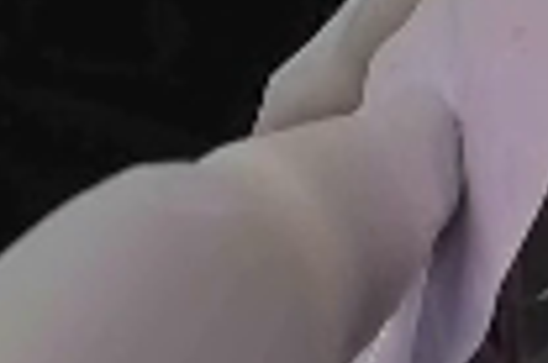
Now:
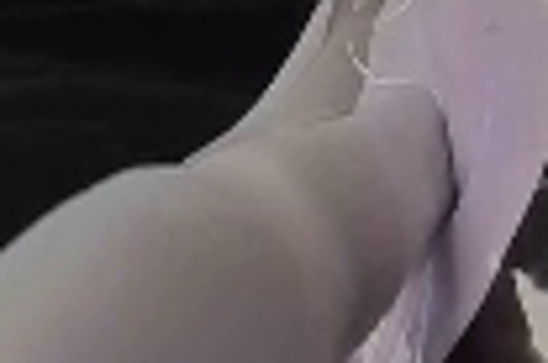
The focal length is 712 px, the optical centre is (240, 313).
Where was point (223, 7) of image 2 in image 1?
out of view
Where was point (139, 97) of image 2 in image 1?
out of view
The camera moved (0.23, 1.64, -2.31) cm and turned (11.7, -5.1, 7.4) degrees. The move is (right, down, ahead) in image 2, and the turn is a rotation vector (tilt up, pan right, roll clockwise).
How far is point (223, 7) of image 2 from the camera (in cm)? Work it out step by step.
In image 1: out of view, so can't triangulate
Depth ≈ 128.3 cm
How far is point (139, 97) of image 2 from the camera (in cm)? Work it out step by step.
In image 1: out of view, so can't triangulate
Depth ≈ 122.5 cm
